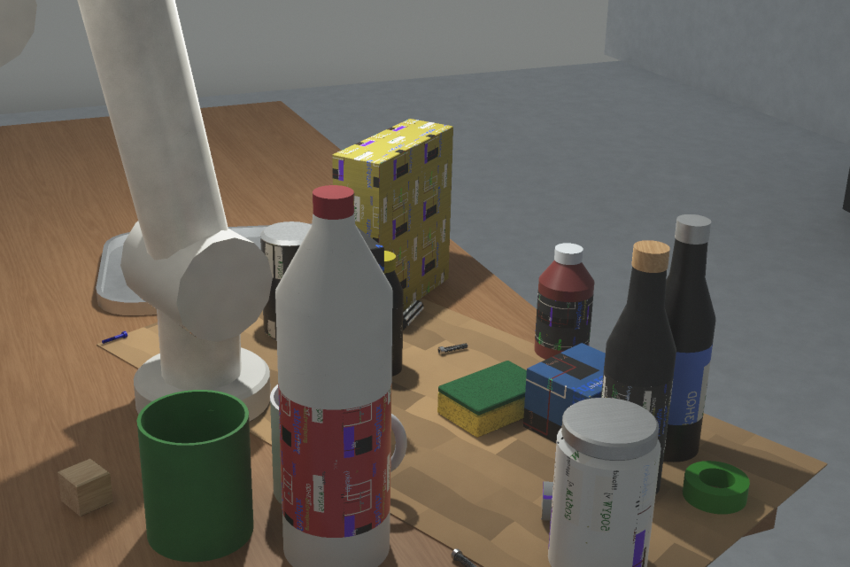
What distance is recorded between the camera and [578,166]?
15.802 ft

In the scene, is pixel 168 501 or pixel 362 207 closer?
pixel 168 501

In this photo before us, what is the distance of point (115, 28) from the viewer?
98.0cm

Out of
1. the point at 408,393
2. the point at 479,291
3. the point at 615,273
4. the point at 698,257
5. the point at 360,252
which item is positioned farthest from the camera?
the point at 615,273

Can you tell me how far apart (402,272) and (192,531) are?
1.660 ft

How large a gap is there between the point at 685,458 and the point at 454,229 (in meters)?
3.053

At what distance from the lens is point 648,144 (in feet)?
16.796

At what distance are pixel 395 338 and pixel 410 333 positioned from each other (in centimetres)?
11.2

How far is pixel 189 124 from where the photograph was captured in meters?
1.042

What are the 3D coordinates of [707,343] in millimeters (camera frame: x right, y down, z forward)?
(255, 54, 1073)

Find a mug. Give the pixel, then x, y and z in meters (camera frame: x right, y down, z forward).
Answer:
[196,476], at (-0.180, 0.151, 0.933)

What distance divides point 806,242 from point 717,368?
1.084 metres

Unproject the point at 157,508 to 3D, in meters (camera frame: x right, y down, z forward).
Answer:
(-0.215, 0.181, 0.954)

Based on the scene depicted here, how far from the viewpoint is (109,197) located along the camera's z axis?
1.754m

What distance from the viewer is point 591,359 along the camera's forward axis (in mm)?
1162

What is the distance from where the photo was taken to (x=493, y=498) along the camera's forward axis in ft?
3.459

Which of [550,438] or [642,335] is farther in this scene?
[550,438]

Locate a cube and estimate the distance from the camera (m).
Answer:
(85, 487), 1.011 m

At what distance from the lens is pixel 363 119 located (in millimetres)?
5389
